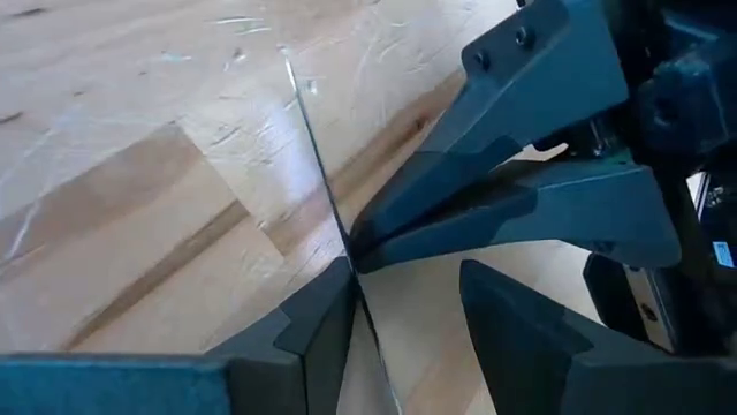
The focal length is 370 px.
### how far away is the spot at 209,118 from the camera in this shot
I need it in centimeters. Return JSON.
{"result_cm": 8.8}

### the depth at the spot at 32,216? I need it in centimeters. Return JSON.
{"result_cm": 6.9}

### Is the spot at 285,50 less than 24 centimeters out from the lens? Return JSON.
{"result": true}

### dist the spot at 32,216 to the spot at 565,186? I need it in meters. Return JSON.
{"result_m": 0.113}

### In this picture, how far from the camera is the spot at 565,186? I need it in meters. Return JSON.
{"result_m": 0.091}

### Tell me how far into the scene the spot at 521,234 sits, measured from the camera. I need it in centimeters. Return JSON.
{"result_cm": 9.8}

